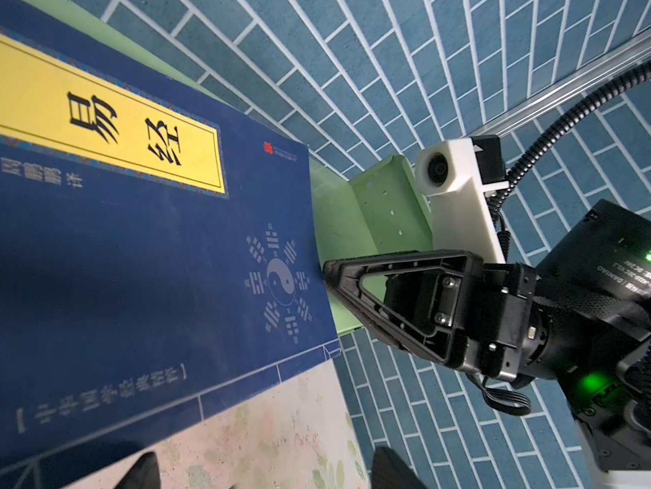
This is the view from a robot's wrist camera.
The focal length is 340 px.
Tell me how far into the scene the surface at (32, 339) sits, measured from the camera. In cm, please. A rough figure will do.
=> 7 centimetres
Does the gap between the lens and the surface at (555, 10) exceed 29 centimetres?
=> yes
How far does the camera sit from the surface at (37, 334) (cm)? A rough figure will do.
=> 7 centimetres
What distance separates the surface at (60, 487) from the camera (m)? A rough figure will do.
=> 0.06 metres
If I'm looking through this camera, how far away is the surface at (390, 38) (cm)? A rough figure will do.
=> 51 centimetres
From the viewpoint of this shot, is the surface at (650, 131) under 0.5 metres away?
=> no
